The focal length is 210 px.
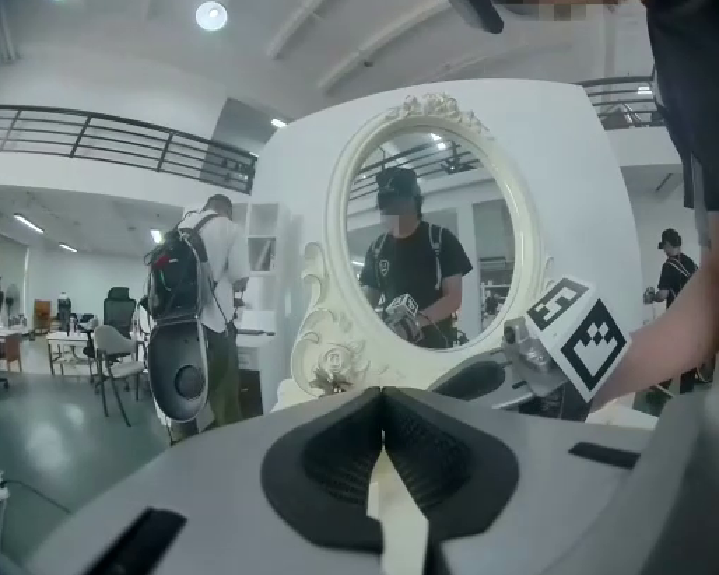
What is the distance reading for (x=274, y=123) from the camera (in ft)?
12.182

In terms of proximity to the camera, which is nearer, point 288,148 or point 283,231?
point 283,231

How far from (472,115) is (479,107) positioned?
70.3 centimetres

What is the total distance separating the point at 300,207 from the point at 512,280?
2020 mm

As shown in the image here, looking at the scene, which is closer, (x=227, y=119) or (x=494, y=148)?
(x=494, y=148)

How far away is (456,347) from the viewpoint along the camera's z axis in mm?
447

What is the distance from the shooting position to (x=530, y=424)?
0.049m

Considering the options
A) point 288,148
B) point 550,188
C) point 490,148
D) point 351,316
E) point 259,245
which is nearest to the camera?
point 351,316

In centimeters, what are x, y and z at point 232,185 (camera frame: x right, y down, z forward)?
(-224.1, -178.5, 323.4)

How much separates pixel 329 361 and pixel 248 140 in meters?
4.711

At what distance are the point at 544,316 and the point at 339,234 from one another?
0.356 meters

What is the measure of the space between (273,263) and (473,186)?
1606mm

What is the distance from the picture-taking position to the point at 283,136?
269.3 cm

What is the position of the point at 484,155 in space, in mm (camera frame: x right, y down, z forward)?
(350, -378, 484)

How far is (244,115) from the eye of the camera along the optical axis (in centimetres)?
323.6

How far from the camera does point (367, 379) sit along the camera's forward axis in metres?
0.408

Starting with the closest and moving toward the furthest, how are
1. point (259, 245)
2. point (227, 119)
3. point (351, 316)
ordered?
point (351, 316) → point (259, 245) → point (227, 119)

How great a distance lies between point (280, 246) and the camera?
1778 millimetres

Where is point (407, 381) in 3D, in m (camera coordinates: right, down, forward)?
(0.098, 0.195, 0.408)

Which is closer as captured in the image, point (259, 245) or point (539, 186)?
point (539, 186)

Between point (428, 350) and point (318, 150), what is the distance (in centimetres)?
222.1

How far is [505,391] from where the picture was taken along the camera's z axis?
0.469 ft

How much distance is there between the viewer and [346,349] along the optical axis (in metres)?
0.400
